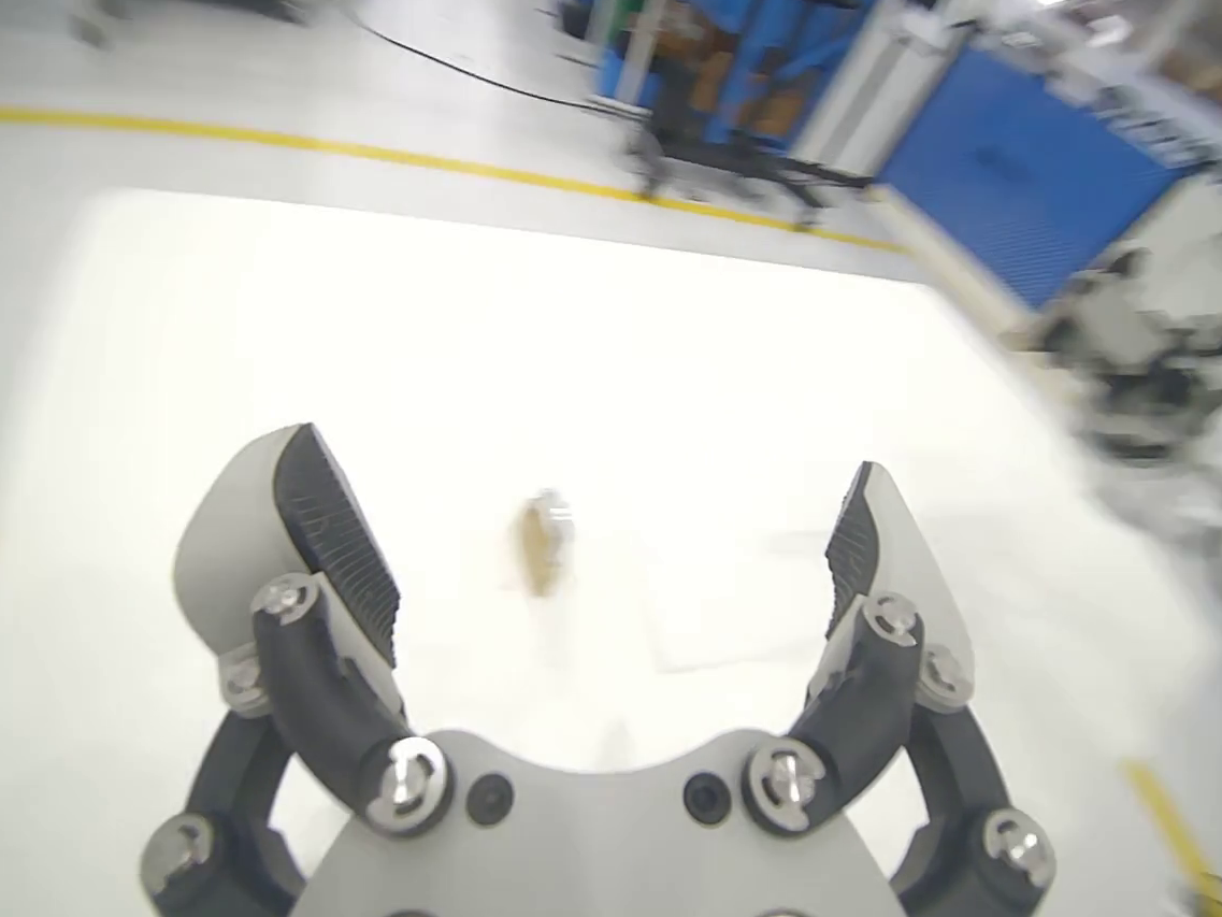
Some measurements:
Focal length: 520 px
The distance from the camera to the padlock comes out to 27 centimeters.
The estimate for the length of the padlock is 6 centimeters.
